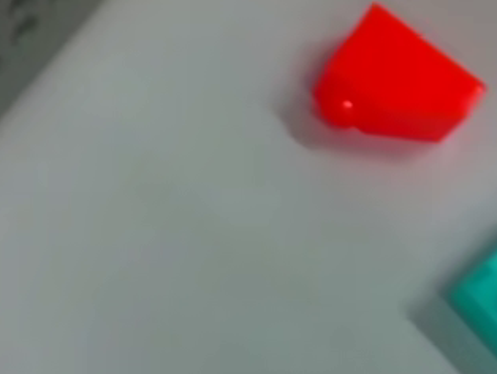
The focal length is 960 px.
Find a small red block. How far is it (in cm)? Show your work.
Pixel: (388, 84)
Edges: (337, 51), (447, 133)
Span in pixels = √((447 − 337)² + (133 − 51)²) = 137 px
Real span ≈ 3.1 cm
Distance = focal length × real span / span in pixels = 960 × 3.1 / 137 = 21.7 cm
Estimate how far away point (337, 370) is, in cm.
21.5
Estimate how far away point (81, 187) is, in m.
0.213
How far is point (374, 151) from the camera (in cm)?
22.4
